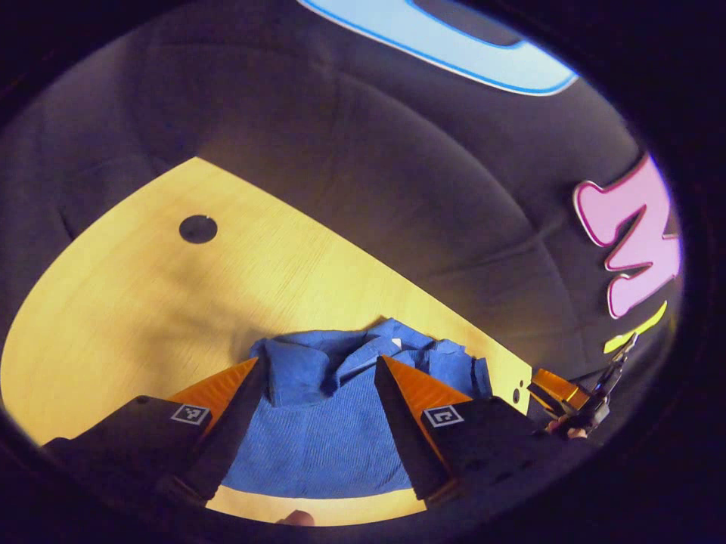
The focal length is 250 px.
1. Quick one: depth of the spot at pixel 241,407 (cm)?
Maybe 8.7 cm.
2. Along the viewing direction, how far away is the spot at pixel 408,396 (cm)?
Its depth is about 9.5 cm.
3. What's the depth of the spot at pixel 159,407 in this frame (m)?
Roughly 0.054 m.
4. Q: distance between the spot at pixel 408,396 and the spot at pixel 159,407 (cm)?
My estimate is 10.6 cm.
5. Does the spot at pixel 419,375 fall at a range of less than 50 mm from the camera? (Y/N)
N.
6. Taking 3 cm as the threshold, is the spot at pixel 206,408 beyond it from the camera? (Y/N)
Y.
